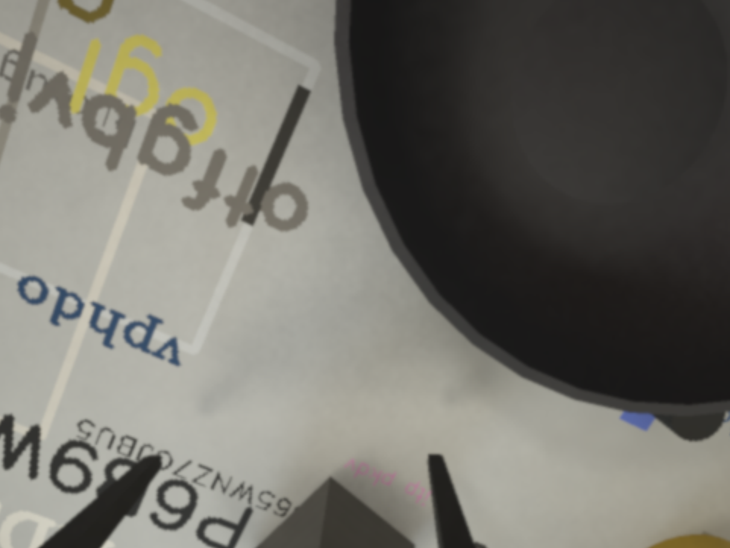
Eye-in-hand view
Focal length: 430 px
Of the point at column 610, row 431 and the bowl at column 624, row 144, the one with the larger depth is the point at column 610, row 431.
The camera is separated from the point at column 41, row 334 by 6.1 inches.
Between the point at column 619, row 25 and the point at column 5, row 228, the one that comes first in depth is the point at column 619, row 25.
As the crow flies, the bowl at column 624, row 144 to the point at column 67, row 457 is 8.8 inches.
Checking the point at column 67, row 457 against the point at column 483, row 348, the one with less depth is the point at column 483, row 348.
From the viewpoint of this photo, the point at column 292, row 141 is 5.5 inches away.
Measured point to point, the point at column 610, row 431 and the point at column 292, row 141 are 6.2 inches apart.
